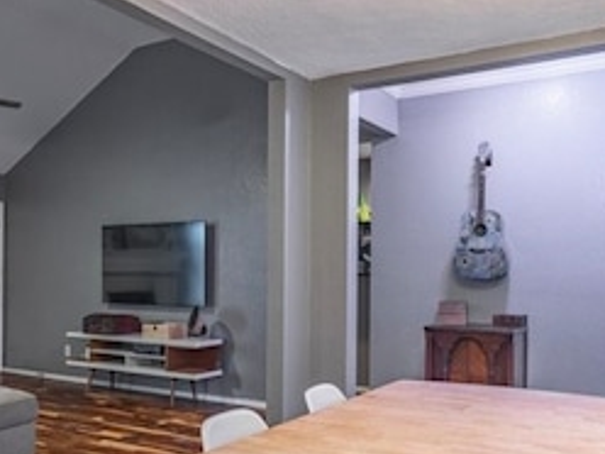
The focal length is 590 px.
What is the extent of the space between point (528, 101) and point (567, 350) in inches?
78.9

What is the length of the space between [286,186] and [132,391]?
3.31 meters

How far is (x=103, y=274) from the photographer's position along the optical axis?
641cm

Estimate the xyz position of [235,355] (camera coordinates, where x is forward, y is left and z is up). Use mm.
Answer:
(5507, 572, -1214)

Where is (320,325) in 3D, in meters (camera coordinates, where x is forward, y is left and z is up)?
(3.85, -0.15, -0.67)

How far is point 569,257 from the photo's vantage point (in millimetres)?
4393

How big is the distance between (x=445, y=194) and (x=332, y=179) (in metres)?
1.56

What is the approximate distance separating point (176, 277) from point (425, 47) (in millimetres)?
3433

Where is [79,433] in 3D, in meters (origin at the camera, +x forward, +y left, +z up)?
(4.51, 1.62, -1.56)

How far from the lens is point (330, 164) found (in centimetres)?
390

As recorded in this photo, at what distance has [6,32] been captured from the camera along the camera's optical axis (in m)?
5.62

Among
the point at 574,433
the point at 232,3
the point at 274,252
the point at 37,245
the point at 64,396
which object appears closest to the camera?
the point at 574,433

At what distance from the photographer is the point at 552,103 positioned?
4562 mm

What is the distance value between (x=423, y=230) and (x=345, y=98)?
1.71 meters

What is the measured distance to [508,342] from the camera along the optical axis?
4.10 m

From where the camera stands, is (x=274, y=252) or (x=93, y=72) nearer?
(x=274, y=252)

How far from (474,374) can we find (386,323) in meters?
1.19

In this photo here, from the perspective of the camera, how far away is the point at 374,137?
534 cm

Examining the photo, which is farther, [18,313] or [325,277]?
[18,313]

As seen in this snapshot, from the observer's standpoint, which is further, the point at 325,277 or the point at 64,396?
the point at 64,396

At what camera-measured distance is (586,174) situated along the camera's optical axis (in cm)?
437

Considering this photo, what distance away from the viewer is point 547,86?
15.1 feet

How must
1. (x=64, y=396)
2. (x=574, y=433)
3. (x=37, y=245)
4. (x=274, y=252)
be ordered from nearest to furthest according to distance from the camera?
(x=574, y=433)
(x=274, y=252)
(x=64, y=396)
(x=37, y=245)
